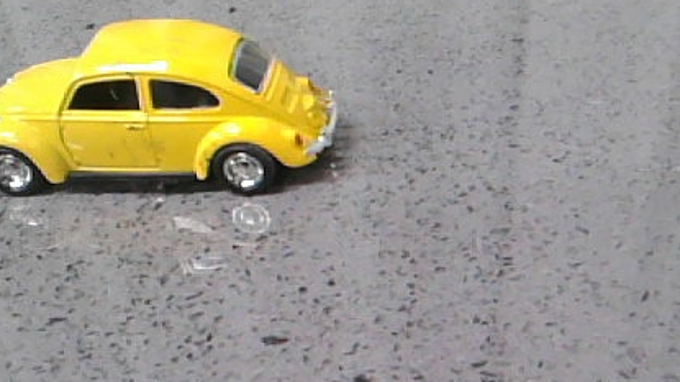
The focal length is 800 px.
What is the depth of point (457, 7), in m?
0.34
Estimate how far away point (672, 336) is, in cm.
18.6
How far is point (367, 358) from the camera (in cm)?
18.5
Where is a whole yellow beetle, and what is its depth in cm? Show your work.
Location: (153, 107)
Edges: (149, 20), (149, 176)
Span in the image = 176 - 20 = 156 px
Physical span ≈ 4.7 cm
Distance from the camera = focal length * physical span / span in the image = 800 * 4.7 / 156 = 24.1 cm
